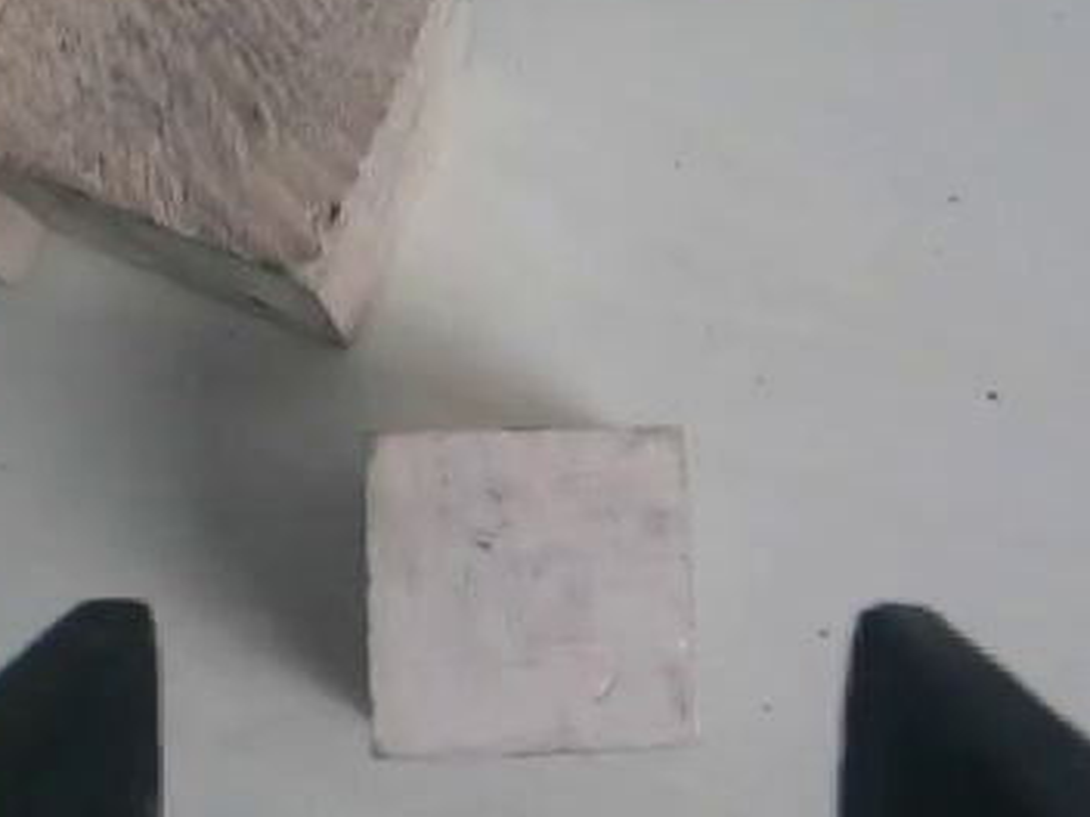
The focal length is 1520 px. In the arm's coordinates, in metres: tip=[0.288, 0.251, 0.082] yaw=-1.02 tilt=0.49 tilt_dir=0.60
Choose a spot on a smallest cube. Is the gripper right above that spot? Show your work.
Smallest cube: pixel (534, 580)
Spot straight below the gripper: (496, 629)
Gap right in the picture ≈ 0.005 m
Gap up in the picture ≈ 0.006 m
Picture right, in the arm's axes = (cos(yaw), sin(yaw)) = (cos(-1.02), sin(-1.02)) = (0.523, -0.852)
Picture up, in the arm's axes = (-sin(yaw), cos(yaw)) = (0.852, 0.523)
Move = gap right · picture right + gap up · picture up = 0.005 · (0.523, -0.852) + 0.006 · (0.852, 0.523) = (0.008, -0.001) m
Goal = tip + move = (0.288, 0.251) + (0.008, -0.001) = (0.296, 0.250) m
Distance to move = √(0.008² + (-0.001)²) = 0.008 m
Lined up (within 0.02 m)? 0.008 < 0.02, so yes
